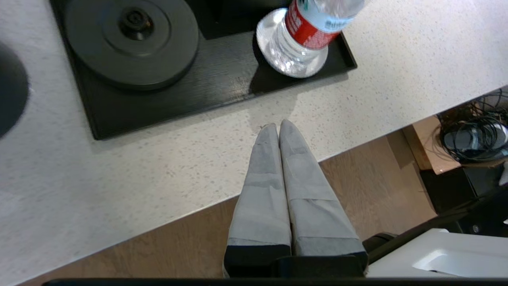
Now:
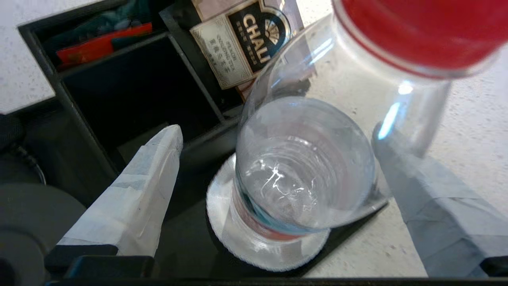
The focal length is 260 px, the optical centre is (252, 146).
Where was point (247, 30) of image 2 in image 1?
out of view
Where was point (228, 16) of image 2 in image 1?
out of view
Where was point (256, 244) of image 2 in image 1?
[280, 58]
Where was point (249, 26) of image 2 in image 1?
out of view
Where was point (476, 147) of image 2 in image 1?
[419, 65]
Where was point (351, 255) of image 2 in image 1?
[327, 91]
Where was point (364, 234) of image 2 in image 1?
[337, 84]
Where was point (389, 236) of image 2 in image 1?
[351, 90]
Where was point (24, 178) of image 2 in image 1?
out of view
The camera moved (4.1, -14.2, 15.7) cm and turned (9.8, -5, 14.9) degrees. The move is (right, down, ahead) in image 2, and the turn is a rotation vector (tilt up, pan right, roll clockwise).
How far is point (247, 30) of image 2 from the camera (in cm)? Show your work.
In image 1: out of view, so can't triangulate
Depth ≈ 18.9 cm
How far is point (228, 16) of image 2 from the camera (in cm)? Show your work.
In image 1: out of view, so can't triangulate
Depth ≈ 18.7 cm
